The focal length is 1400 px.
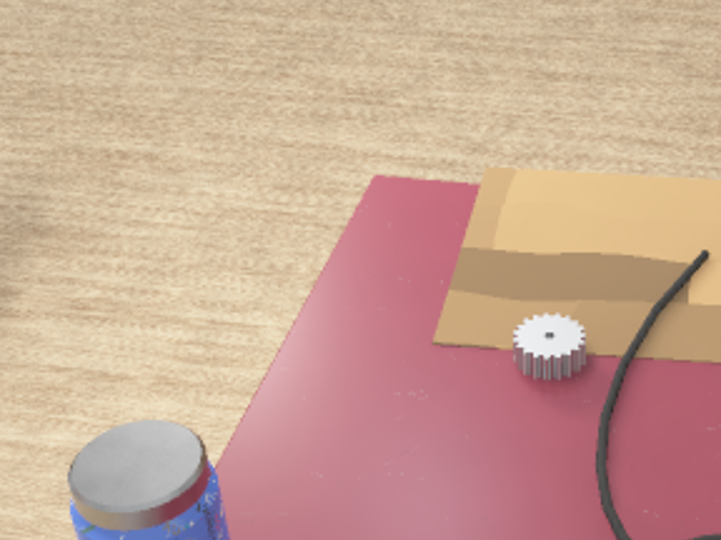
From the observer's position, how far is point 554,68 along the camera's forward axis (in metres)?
2.907

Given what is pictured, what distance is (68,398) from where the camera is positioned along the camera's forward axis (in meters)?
2.163

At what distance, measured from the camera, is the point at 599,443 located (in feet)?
2.724

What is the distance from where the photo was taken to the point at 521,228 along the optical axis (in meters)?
1.036

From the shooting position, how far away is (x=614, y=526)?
0.775 meters

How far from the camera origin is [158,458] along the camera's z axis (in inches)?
25.92
